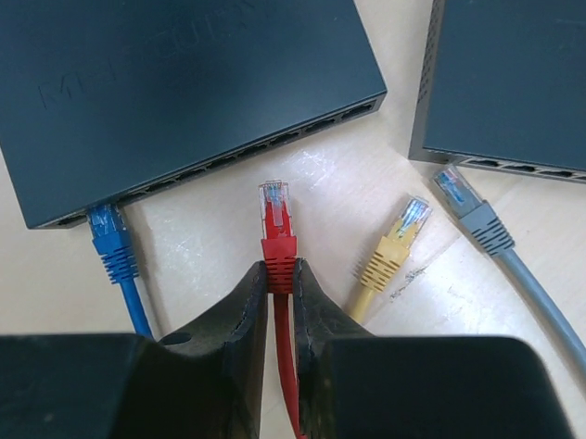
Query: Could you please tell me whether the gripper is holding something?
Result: Yes, it is.
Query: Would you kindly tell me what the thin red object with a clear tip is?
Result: A network cable
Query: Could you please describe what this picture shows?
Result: A black gripper holds a red network cable above a pale surface, with blue, yellow and grey cables and two dark boxes with rows of ports around it.
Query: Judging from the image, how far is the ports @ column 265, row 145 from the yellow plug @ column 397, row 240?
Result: 7.1 cm.
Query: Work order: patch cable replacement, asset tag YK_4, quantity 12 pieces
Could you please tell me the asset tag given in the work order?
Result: YK_4
